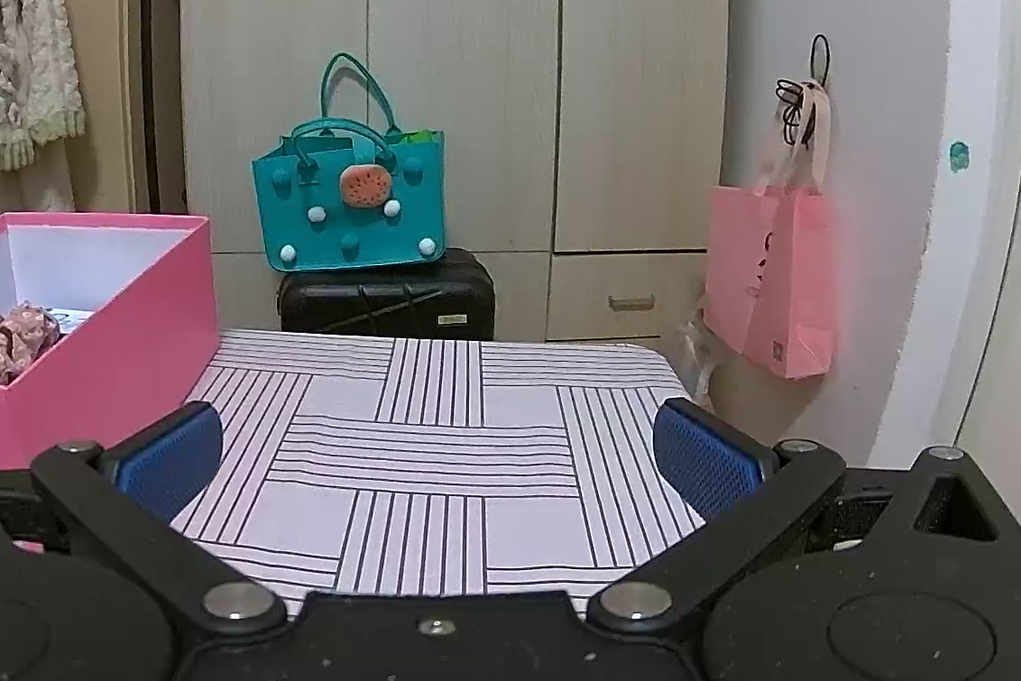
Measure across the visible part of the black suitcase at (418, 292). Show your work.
Physical size ~ 35.4 cm
Endpoints: (278, 287), (495, 296)
Size in the image = sqrt((495 - 278)**2 + (296 - 287)**2) = 217 px
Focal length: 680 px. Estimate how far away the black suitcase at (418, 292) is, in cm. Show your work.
Distance = focal length * physical size / size in the image = 680 * 35.4 / 217 = 110.9 cm
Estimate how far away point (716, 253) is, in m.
1.097
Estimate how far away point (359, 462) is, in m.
0.393
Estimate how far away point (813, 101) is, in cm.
87.0
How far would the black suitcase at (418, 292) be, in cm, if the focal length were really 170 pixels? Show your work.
Distance = focal length * physical size / size in the image = 170 * 35.4 / 217 = 27.7 cm
